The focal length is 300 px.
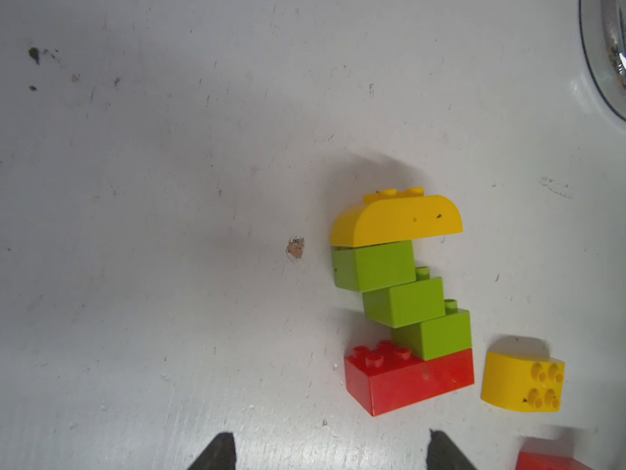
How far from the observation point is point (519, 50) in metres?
0.229

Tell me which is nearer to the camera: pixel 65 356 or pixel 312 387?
pixel 65 356

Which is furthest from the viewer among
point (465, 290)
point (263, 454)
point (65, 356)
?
point (465, 290)

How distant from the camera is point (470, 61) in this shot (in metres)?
0.213

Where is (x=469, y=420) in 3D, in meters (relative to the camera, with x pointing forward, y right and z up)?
(0.199, 0.108, -0.120)

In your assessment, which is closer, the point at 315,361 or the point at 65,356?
the point at 65,356

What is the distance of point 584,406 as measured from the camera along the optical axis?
0.780ft

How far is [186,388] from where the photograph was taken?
0.470 ft

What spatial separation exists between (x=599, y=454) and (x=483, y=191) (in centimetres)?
24.3

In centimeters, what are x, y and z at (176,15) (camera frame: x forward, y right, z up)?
(15.4, -6.4, 9.6)

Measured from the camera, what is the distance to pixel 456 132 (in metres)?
0.206

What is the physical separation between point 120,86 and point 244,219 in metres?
0.078

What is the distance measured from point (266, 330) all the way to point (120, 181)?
0.096 m

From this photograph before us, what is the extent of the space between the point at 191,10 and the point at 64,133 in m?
0.080

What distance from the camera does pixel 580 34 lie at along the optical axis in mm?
252

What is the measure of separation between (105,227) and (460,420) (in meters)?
0.235

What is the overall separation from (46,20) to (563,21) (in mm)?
328

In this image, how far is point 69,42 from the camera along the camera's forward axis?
0.455 ft

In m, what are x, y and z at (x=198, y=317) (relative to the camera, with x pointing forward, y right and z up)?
(0.147, -0.056, -0.039)

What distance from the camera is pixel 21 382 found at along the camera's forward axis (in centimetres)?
12.3

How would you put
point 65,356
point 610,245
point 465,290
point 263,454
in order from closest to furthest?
point 65,356, point 263,454, point 465,290, point 610,245

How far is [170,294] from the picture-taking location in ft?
0.472
